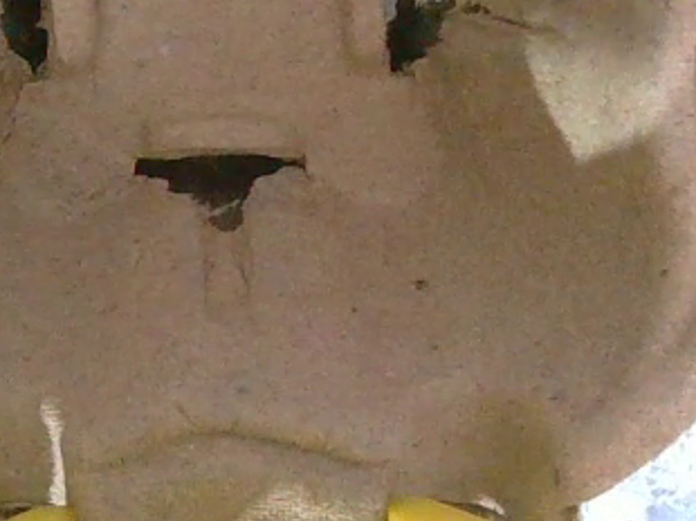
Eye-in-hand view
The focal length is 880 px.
true distance the carrier at pixel (221, 126) to pixel (216, 290):
0.024 m
true distance pixel (551, 492) to pixel (454, 117):
0.045 m
true distance pixel (508, 160) to pixel (623, 477):
0.036 m
true distance pixel (304, 409) to pixel (135, 409):
0.017 m
camera depth of the carrier at pixel (221, 126):
0.109 m
lens-to-pixel (454, 117) distance:
0.110 m
camera depth of pixel (551, 492):
0.091 m
viewer distance to pixel (216, 290):
0.096 m
